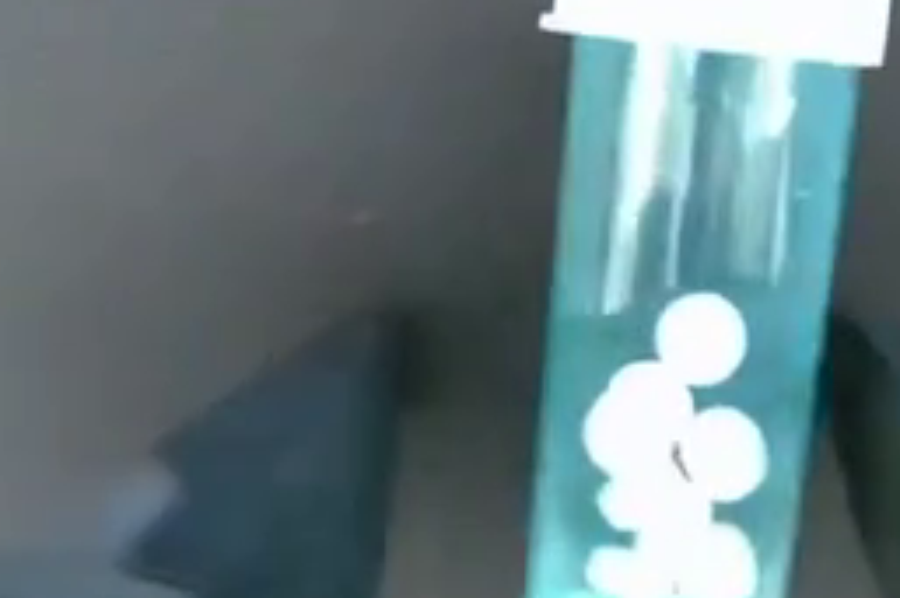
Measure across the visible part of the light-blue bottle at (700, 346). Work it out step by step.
Actual size ≈ 2.2 cm
Edge pixels: (547, 321), (816, 366)
Apparent size = √((816 − 547)² + (366 − 321)²) = 273 px
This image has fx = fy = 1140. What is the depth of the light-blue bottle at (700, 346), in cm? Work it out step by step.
Depth = focal length × actual size / apparent size = 1140 × 2.2 / 273 = 9.2 cm
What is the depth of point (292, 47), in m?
0.111
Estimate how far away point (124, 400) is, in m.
0.113
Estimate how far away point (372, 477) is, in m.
0.094
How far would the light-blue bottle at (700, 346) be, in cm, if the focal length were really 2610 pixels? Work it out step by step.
Depth = focal length × actual size / apparent size = 2610 × 2.2 / 273 = 21.0 cm
